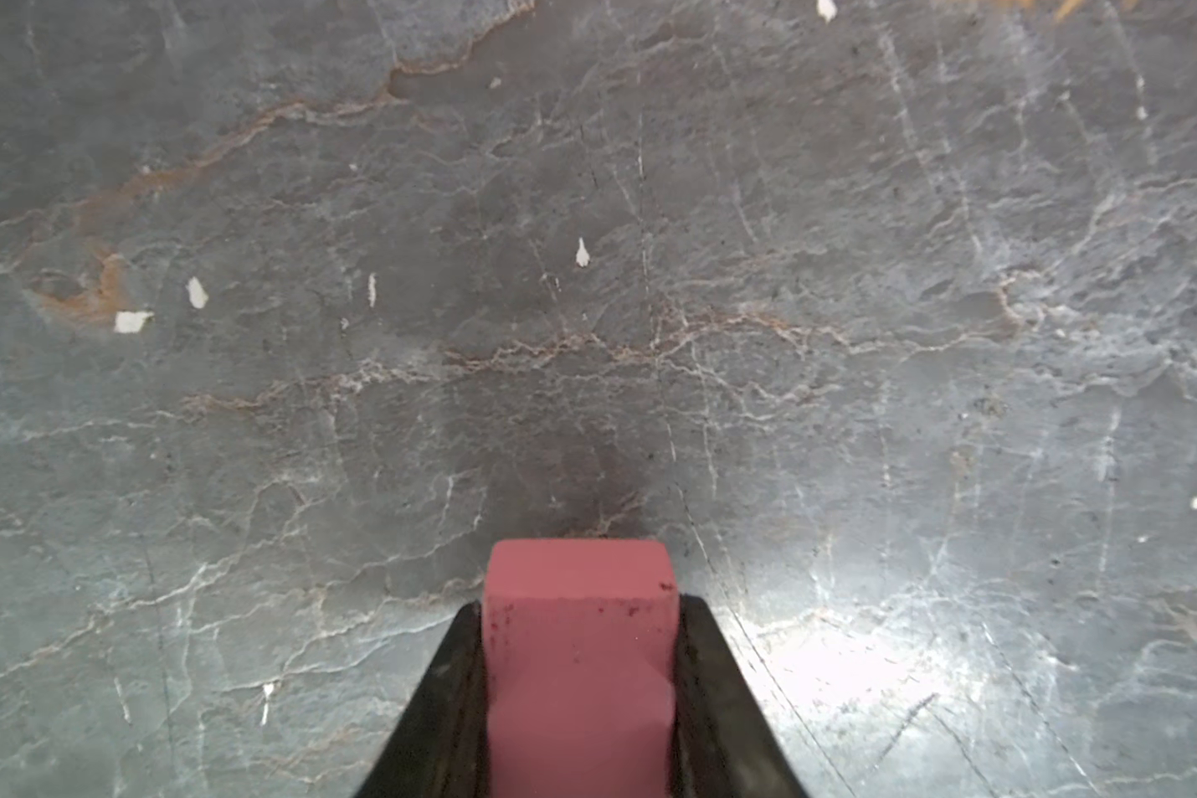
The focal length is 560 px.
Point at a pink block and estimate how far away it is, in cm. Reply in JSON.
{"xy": [581, 602], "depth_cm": 7.9}
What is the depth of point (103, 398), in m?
0.11
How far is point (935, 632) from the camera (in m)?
0.10
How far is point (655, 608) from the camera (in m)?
0.08
